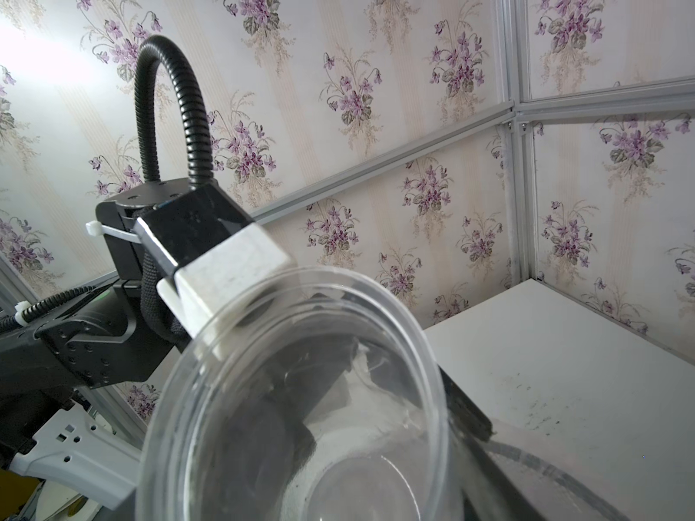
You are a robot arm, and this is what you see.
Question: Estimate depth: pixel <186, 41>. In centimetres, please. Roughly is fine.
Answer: 45 cm

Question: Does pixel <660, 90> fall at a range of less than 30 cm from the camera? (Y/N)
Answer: N

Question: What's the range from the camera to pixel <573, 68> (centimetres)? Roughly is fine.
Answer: 52 cm

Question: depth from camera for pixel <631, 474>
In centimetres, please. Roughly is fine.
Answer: 40 cm

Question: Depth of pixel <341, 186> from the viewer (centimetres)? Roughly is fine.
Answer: 57 cm

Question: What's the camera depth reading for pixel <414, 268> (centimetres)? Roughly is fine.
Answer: 72 cm

